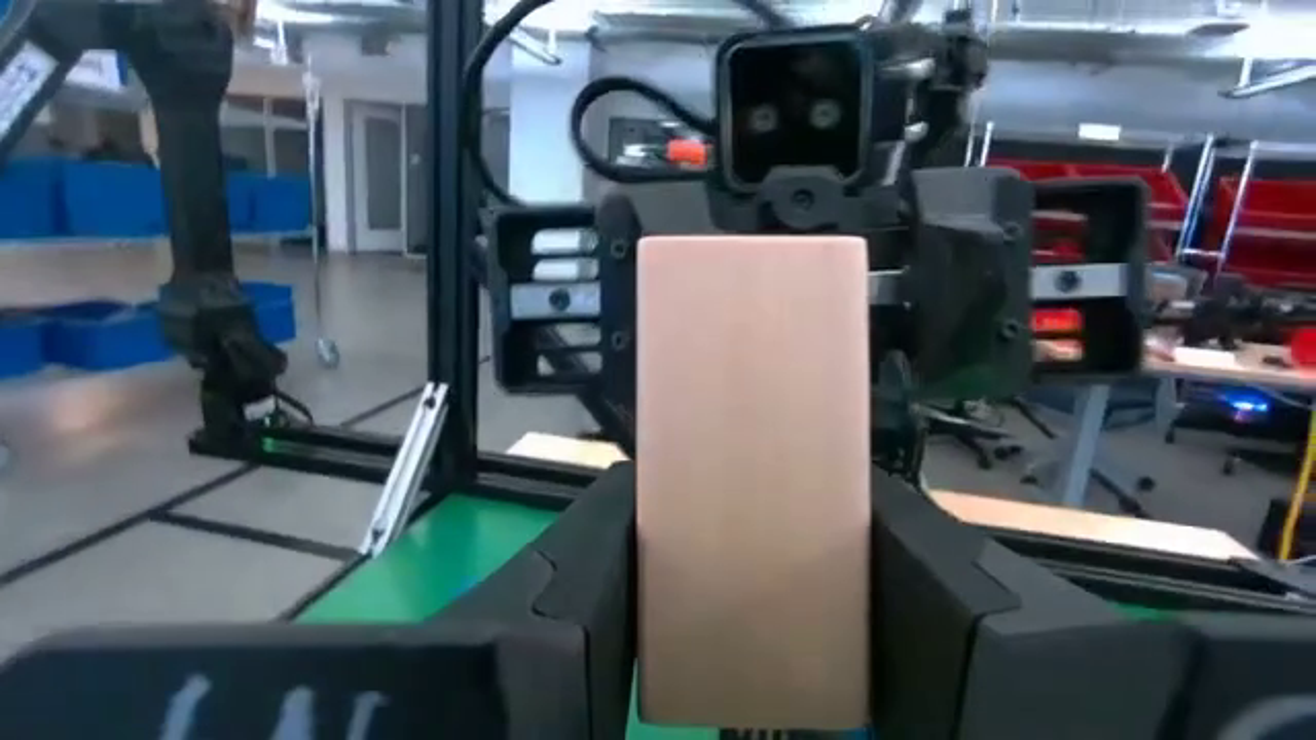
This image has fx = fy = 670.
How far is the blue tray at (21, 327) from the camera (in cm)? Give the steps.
True size: about 23.4 cm
Edges: (22, 315), (22, 375)
Size in the image = 375 - 315 = 60 px
Distance from the camera = focal length * true size / size in the image = 670 * 23.4 / 60 = 261.3 cm
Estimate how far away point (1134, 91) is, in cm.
392.5
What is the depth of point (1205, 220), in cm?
354.1
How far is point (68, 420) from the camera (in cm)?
276.6
